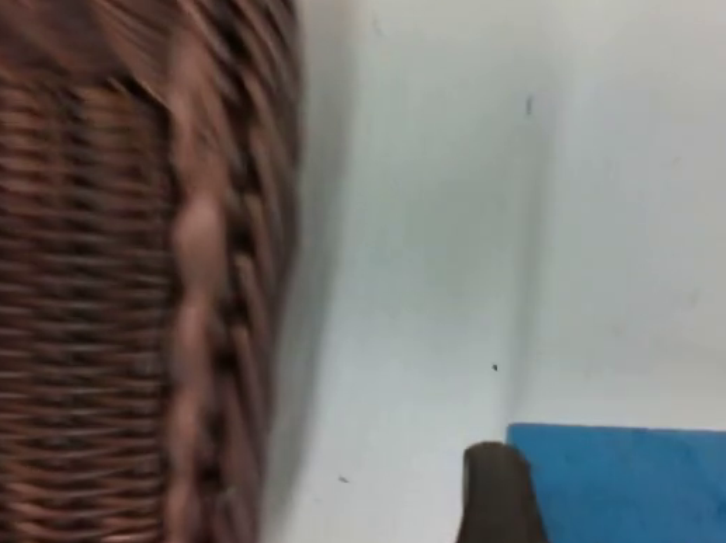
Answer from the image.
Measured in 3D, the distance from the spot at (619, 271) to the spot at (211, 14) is 11.2cm.
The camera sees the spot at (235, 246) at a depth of 15.1cm.
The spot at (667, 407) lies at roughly 20.3cm from the camera.
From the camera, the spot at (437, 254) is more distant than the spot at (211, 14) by 6.6cm.
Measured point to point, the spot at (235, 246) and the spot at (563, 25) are 9.9cm apart.
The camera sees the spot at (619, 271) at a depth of 20.2cm.
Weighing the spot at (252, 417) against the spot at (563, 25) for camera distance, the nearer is the spot at (252, 417).
